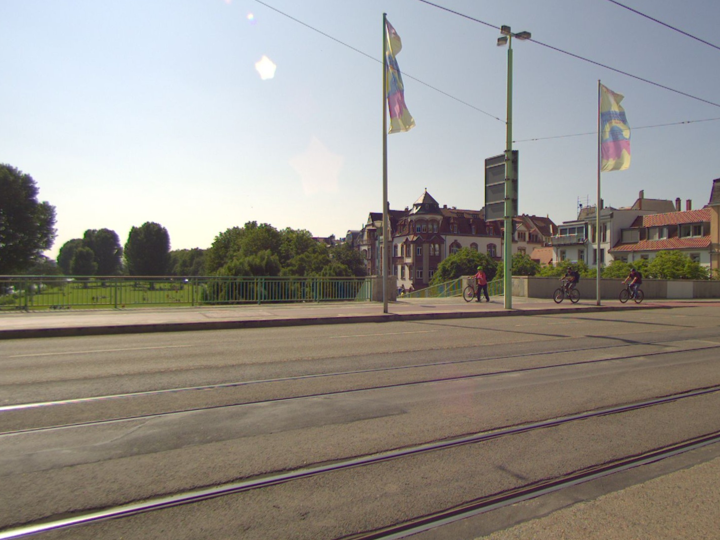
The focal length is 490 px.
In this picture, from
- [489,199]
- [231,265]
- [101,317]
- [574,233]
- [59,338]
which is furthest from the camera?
[574,233]

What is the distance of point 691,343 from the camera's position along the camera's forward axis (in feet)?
30.2

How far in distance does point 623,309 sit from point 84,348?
18.7 m

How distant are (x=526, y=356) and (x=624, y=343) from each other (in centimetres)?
279

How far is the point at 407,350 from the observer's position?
8.36 metres

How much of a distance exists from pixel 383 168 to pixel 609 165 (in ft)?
37.9

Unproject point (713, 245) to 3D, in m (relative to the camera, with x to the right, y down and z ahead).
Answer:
(34.14, -2.23, 44.54)

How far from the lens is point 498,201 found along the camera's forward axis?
1996 centimetres

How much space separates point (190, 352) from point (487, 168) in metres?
15.2

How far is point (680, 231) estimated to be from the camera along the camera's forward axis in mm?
52075

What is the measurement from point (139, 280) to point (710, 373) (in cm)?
1705

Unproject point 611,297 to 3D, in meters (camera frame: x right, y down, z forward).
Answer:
(13.07, 1.39, 24.41)

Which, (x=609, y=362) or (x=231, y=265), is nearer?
(x=609, y=362)

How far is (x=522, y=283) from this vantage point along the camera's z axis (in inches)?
1013

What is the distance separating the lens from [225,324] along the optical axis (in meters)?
14.0

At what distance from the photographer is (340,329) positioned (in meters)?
12.5

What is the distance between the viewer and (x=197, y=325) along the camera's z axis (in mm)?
13504

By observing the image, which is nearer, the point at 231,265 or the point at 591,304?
the point at 591,304

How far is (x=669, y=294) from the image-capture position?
92.0 ft

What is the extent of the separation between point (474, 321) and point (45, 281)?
45.3 feet

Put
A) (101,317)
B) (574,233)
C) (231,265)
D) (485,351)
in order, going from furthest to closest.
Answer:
(574,233) → (231,265) → (101,317) → (485,351)

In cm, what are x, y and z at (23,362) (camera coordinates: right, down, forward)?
(-517, 137, 806)
